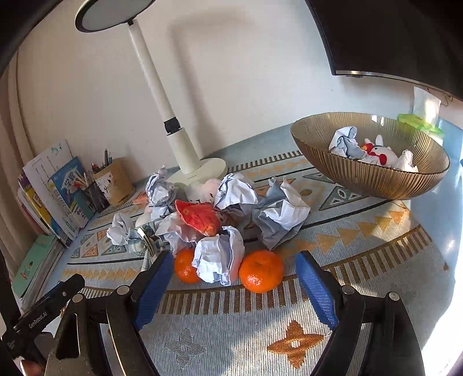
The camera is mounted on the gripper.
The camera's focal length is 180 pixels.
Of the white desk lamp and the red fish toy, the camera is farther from the white desk lamp.
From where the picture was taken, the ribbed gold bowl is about 5 inches away.
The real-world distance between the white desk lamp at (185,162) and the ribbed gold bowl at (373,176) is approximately 14 inches.
